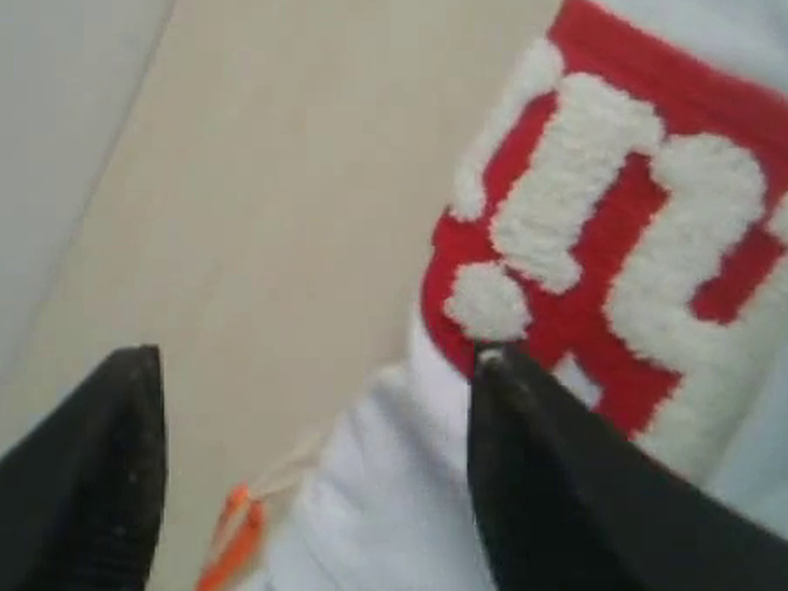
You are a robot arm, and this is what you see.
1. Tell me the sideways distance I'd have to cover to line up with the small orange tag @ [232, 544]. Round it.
left: 3 cm
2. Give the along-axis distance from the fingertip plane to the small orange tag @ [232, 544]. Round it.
16 cm
